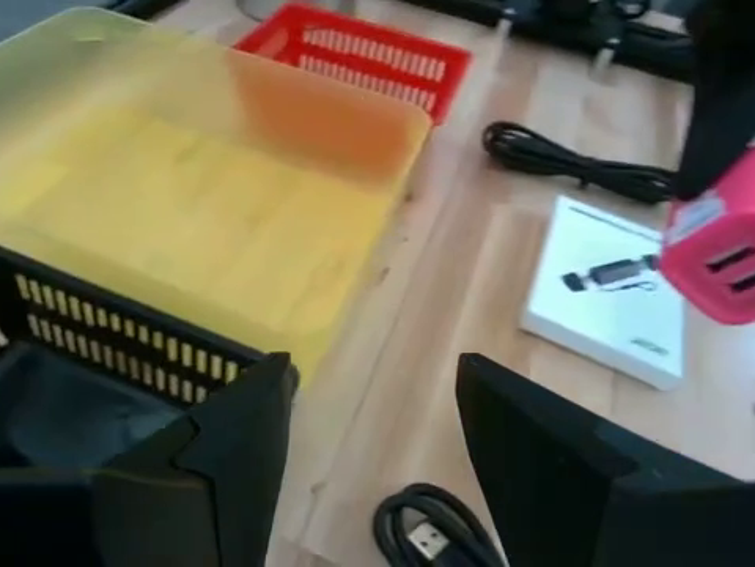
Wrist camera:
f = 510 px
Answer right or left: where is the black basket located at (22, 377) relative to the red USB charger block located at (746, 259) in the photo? Left.
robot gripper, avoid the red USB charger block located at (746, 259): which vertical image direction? Down.
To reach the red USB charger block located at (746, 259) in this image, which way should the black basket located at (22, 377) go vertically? Up.
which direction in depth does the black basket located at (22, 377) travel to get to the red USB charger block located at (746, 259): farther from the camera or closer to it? Closer.
